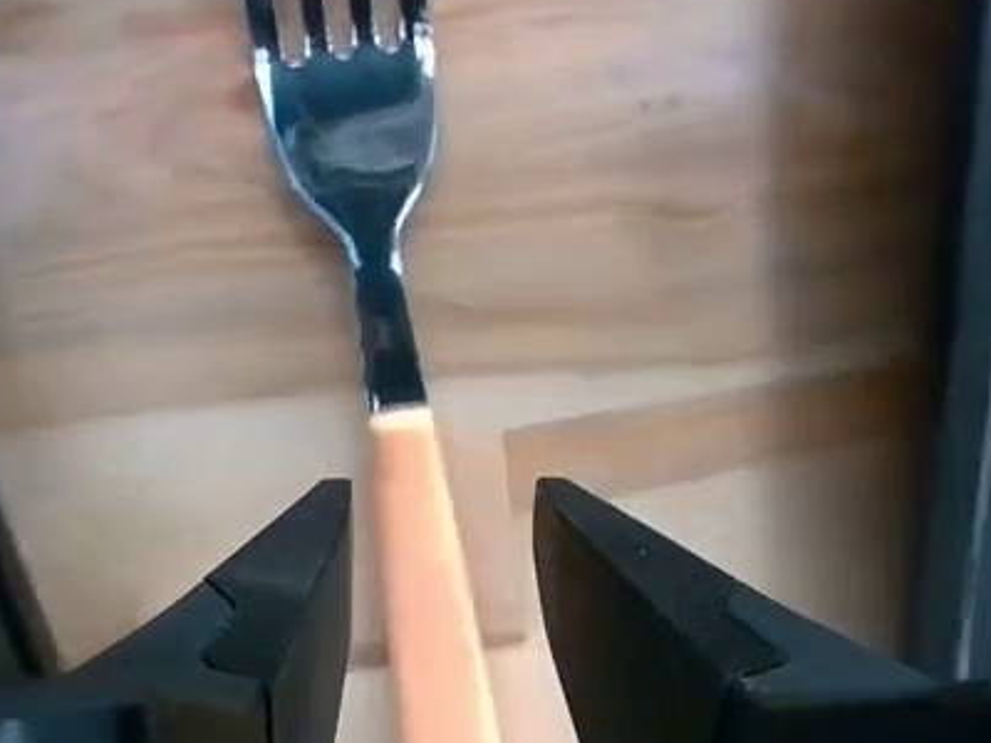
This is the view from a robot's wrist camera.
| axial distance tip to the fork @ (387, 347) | 25 mm |
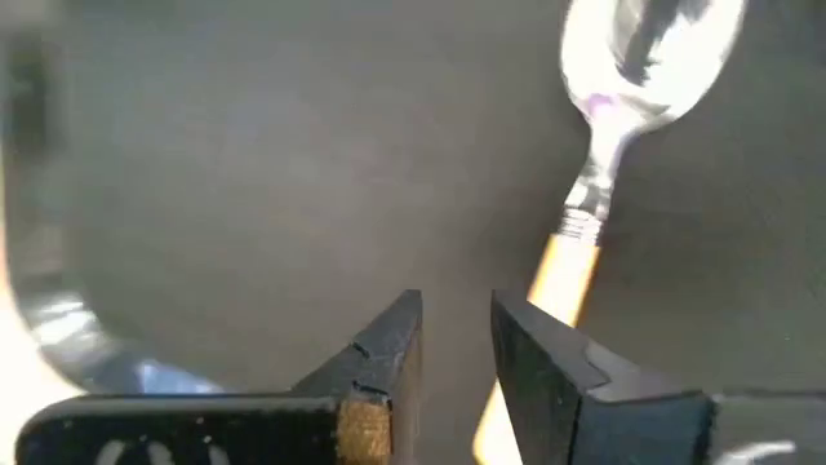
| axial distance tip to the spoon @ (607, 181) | 43 mm |
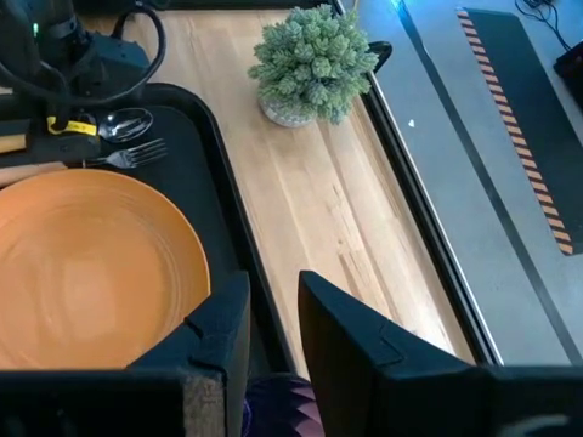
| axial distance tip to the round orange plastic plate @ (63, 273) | 259 mm |
